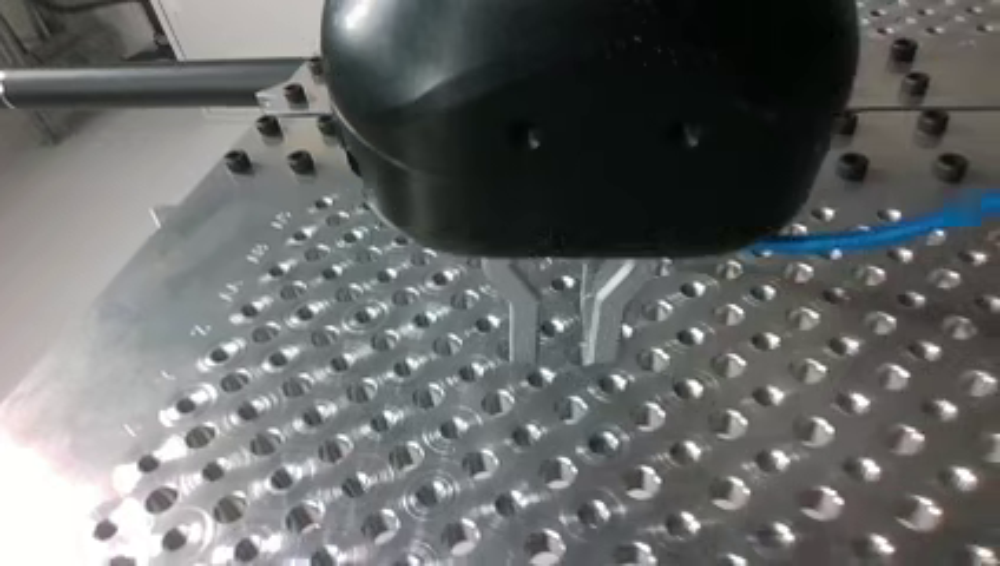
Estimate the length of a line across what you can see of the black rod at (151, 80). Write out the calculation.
Physical size ~ 2.5 cm
Edges: (151, 64), (152, 104)
Apparent size = sqrt((152 - 151)**2 + (104 - 64)**2) = 40 px
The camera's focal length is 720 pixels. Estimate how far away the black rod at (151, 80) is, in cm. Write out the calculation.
Distance from the camera = focal length * physical size / apparent size = 720 * 2.5 / 40 = 45.0 cm
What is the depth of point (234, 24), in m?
1.655
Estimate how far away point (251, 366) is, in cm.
21.7
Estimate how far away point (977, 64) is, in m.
0.294
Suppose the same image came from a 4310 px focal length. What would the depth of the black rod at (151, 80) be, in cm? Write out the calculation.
Distance from the camera = focal length * physical size / apparent size = 4310 * 2.5 / 40 = 269.4 cm
